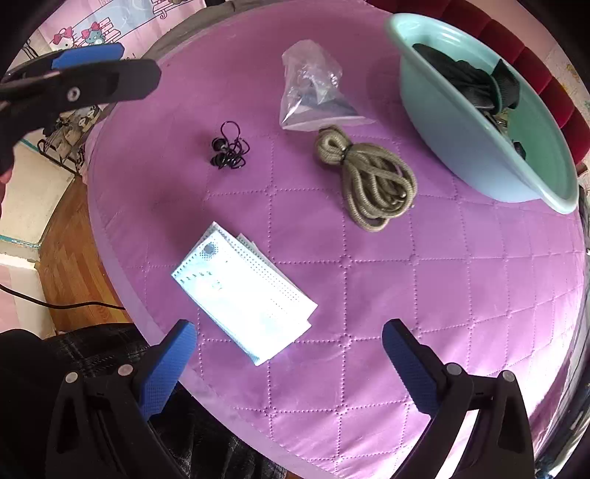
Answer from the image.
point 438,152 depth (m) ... 0.16
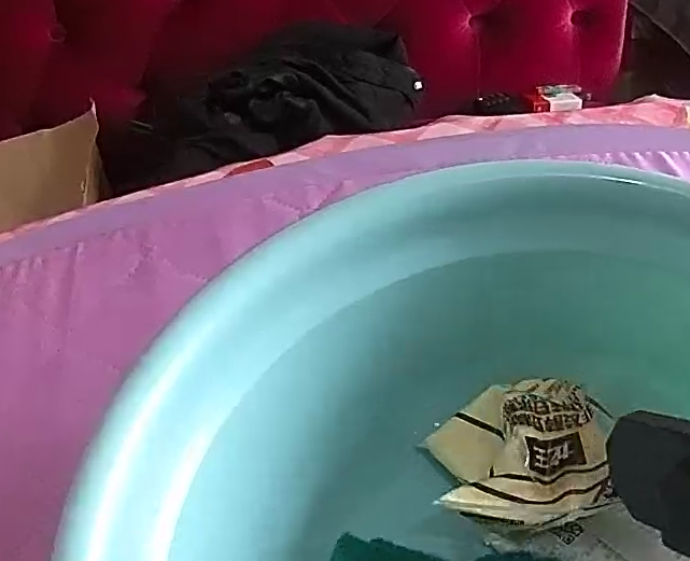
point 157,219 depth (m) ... 0.35
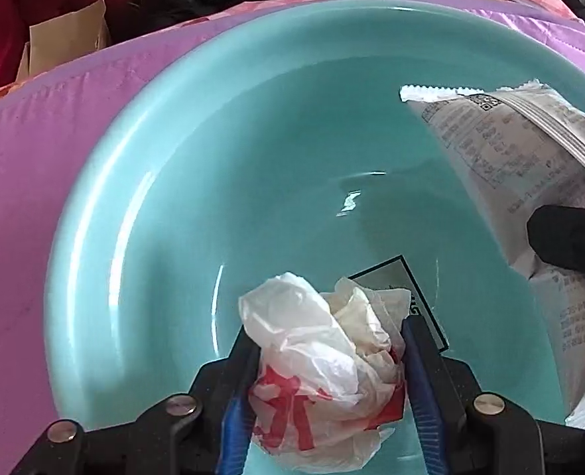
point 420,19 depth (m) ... 0.18
